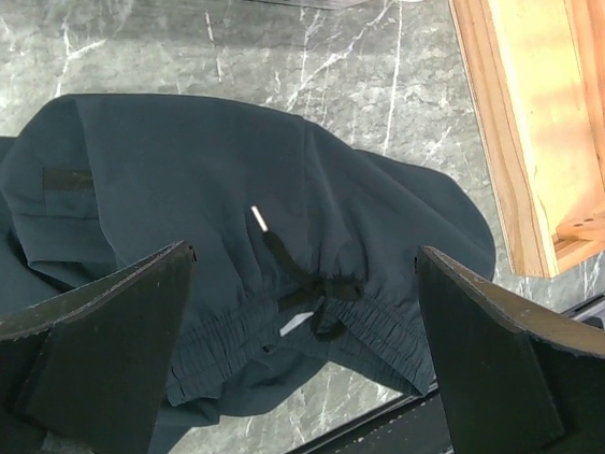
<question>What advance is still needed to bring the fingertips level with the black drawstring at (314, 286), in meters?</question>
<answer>I'd say 0.078 m.</answer>
